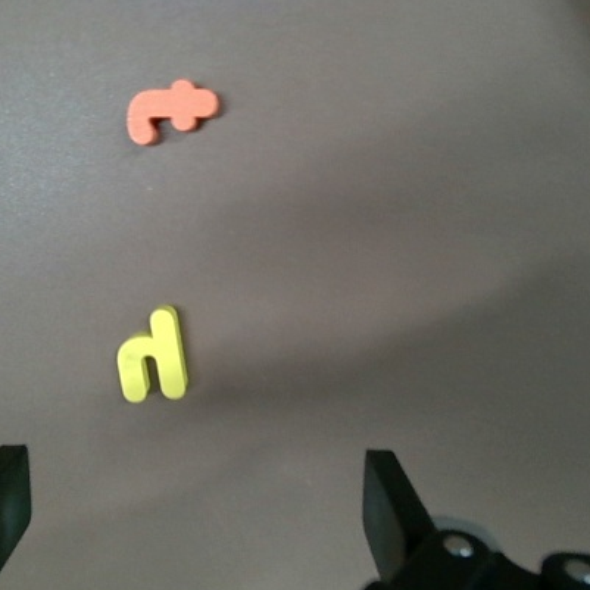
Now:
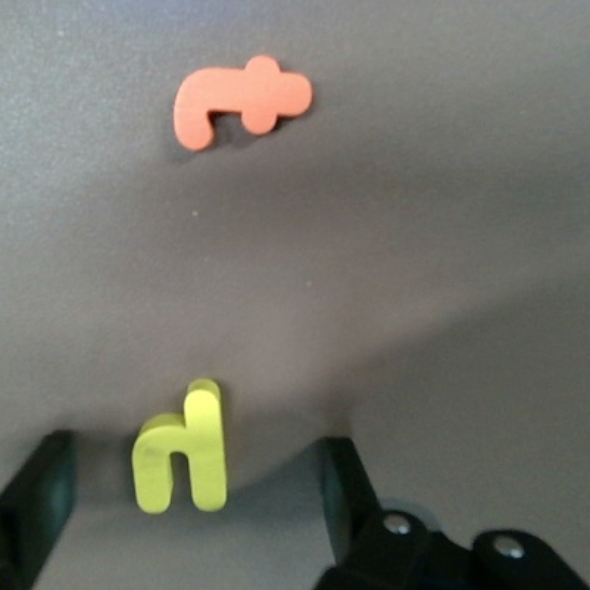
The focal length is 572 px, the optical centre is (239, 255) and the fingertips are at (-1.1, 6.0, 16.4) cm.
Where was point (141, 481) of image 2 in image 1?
[125, 379]
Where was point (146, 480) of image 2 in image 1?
[128, 377]
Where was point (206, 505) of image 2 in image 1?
[171, 394]
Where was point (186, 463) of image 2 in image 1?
[155, 364]
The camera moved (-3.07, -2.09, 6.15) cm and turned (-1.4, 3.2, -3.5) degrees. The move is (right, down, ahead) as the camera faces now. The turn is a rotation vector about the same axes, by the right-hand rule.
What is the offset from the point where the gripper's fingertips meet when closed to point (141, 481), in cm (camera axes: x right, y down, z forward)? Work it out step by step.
Same point in image 1: (125, 379)
Lens distortion: small
Without the rotation = (125, 379) rotated by (1.4, -3.2, 3.5) degrees = (85, 358)
Shift in y = 358 - 481 = -123 px
Pixels from centre = 358 - 255 = 103 px
Depth = (focal length × move down - pixels from centre × move ahead) / shift = (572 × (-2.09) - 103 × 6.15) / (-123) = (-1195.48 - 633.45) / (-123) = -1828.93 / (-123) = 14.9 cm
Right of the camera = (x - centre x) × depth / focal length = (141 - 239) × 14.9 / 572 = -2.6 cm
Down from the camera = (y - centre y) × depth / focal length = (481 - 255) × 14.9 / 572 = 5.9 cm
From the fingertips = (right, down, depth) - fingertips = (-2.6, 5.9, 14.9) - (-1.1, 6.0, 16.4) = (-1.5, -0.1, -1.5) cm
Would the fingertips close on that exact spot? yes
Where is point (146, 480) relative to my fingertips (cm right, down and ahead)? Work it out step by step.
Same point in image 1: (128, 377)
Lens distortion: small
Without the rotation = (128, 377) rotated by (1.4, -3.2, 3.5) degrees = (88, 356)
Shift in y = 356 - 480 = -124 px
Pixels from centre = 356 - 255 = 101 px
Depth = (focal length × move down - pixels from centre × move ahead) / shift = (572 × (-2.09) - 101 × 6.15) / (-124) = (-1195.48 - 621.15) / (-124) = -1816.63 / (-124) = 14.7 cm
Right of the camera = (x - centre x) × depth / focal length = (146 - 239) × 14.7 / 572 = -2.4 cm
Down from the camera = (y - centre y) × depth / focal length = (480 - 255) × 14.7 / 572 = 5.8 cm
From the fingertips = (right, down, depth) - fingertips = (-2.4, 5.8, 14.7) - (-1.1, 6.0, 16.4) = (-1.3, -0.2, -1.7) cm
Would the fingertips close on that exact spot? yes
